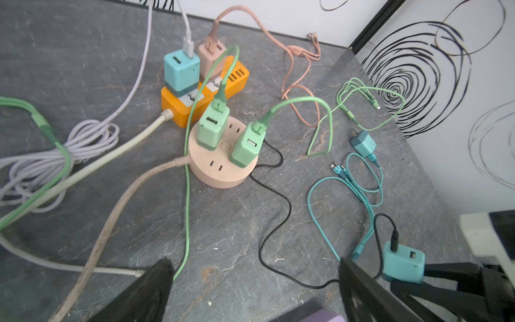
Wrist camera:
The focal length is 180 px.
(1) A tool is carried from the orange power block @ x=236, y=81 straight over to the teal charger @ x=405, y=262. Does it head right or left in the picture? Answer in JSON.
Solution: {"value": "right"}
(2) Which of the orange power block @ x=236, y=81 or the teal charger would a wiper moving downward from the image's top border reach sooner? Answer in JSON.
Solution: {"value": "the orange power block"}
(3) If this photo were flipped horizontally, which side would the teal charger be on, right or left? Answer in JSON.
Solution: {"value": "left"}
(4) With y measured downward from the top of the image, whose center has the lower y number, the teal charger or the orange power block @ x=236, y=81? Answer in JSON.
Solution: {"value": "the orange power block"}
